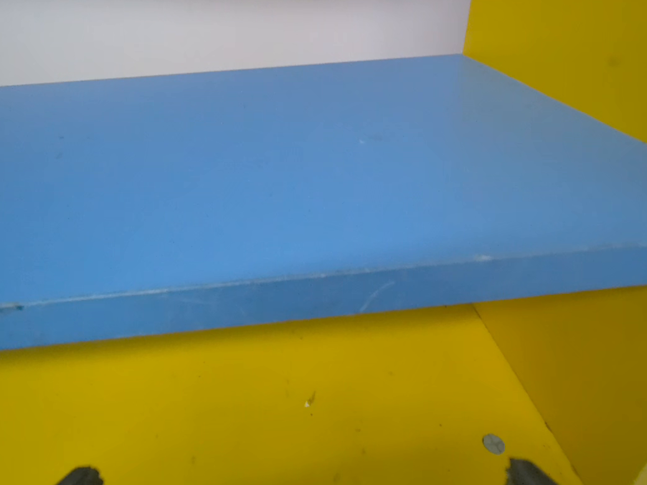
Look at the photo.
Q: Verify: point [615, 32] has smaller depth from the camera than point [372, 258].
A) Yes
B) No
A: B
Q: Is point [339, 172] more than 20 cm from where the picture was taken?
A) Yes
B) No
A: B
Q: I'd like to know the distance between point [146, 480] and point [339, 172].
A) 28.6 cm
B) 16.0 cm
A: B
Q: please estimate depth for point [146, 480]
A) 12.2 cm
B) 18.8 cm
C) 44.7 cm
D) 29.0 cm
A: B
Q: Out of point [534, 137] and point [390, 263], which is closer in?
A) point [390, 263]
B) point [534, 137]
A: A
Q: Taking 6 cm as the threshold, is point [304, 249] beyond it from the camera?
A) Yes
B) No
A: A
